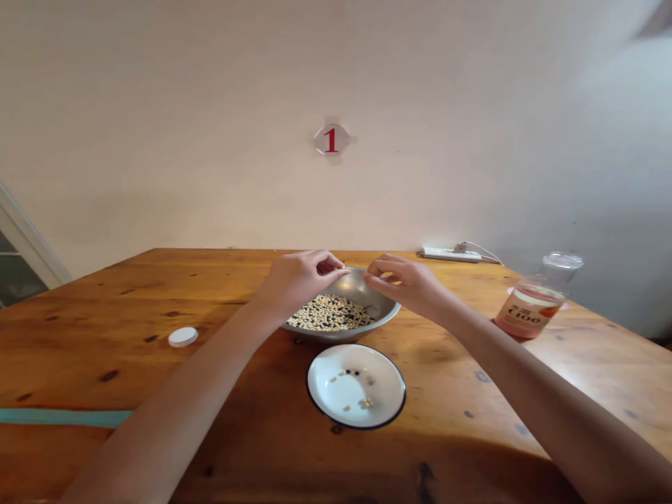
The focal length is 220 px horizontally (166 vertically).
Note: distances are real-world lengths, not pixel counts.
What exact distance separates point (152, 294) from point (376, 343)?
0.49 m

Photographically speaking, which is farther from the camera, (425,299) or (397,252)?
(397,252)

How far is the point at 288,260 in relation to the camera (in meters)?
0.23

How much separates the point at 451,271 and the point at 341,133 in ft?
1.98

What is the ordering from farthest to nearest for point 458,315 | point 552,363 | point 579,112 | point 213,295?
point 579,112, point 213,295, point 552,363, point 458,315

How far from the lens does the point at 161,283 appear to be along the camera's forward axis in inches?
20.40

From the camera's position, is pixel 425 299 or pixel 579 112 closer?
pixel 425 299

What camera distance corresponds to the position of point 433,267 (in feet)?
2.27

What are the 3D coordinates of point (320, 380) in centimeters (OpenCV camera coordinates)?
(-2.0, 21.2, 27.1)

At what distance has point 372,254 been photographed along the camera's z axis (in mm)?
742

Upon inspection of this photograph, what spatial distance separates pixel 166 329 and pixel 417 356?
42.2 centimetres

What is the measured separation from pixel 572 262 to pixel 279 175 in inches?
26.70

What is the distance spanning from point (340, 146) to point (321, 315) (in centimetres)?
59.3

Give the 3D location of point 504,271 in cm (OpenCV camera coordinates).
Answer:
(49.2, 7.6, 67.0)

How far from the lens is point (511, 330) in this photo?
407mm

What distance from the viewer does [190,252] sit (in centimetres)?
71.2

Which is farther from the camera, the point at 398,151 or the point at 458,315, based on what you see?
the point at 398,151

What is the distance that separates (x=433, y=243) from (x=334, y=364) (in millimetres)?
639

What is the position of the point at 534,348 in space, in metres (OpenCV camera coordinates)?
(0.320, 0.207, 0.371)

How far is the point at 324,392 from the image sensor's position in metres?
0.26

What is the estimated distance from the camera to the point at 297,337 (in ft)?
1.21

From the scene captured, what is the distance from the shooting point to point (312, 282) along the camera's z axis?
0.23 m

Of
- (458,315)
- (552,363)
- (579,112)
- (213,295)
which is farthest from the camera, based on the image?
(579,112)
